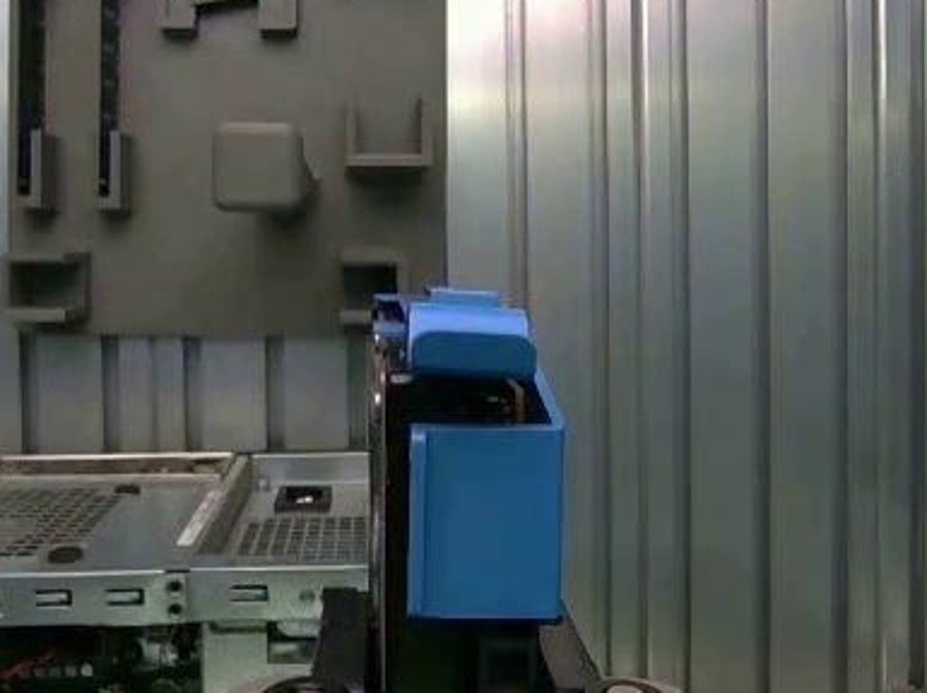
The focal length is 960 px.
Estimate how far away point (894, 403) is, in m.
0.468
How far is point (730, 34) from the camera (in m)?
0.466
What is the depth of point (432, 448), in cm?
11.7
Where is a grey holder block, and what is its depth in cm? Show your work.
Location: (263, 174)
Endpoints: (213, 169), (309, 169)
Apparent size = 309 - 213 = 96 px
Actual size: about 3.2 cm
Distance = focal length * actual size / apparent size = 960 * 3.2 / 96 = 32.0 cm
